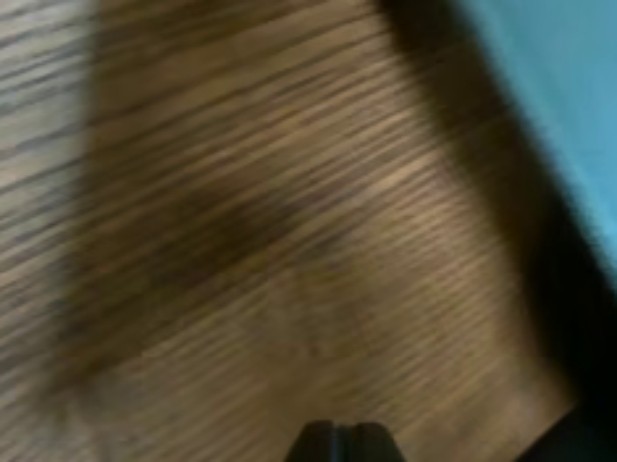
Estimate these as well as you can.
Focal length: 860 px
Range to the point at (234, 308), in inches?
4.9 in
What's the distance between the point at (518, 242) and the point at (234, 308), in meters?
0.067 m
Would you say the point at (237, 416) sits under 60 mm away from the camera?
No
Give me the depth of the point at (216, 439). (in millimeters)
127 mm
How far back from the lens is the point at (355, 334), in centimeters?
14.1 cm
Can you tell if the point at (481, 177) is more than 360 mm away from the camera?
No
